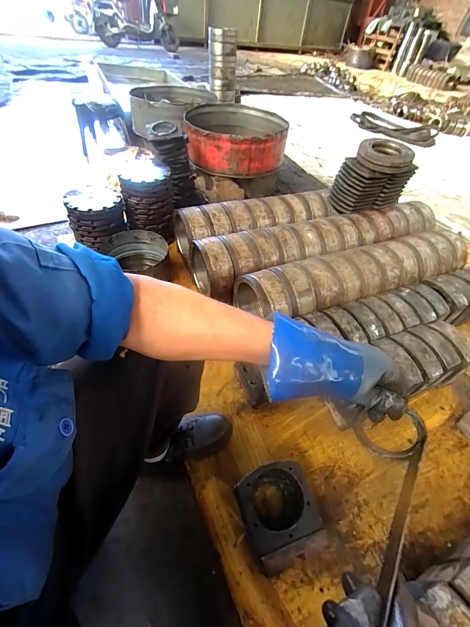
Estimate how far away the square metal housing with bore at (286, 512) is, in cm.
66.5
